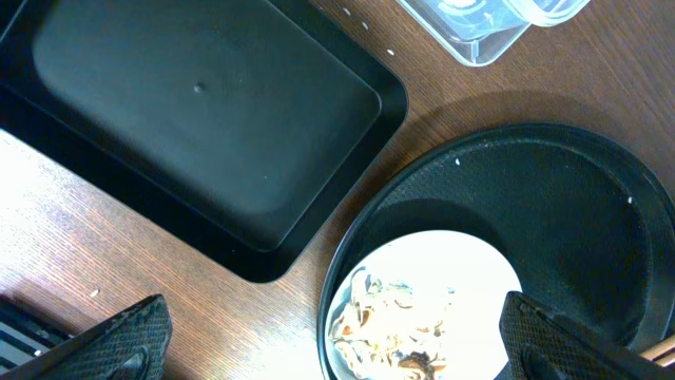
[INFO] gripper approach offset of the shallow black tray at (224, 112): 19.9 cm.
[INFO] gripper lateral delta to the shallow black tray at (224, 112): 9.1 cm to the left.
